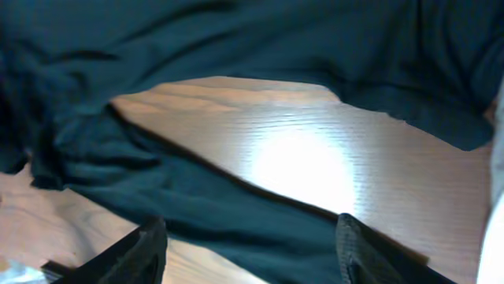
Identify whether the end effector should move up or down in the wrist image to point at the dark cloth at (406,59).
Answer: up
How far does the hand need to go straight ahead to be even with the dark cloth at (406,59)? A rough figure will do.
Answer: ~15 centimeters
Relative to the gripper, how far over to the left or right is the dark cloth at (406,59)? A rough figure will do.
Answer: right 13 centimeters
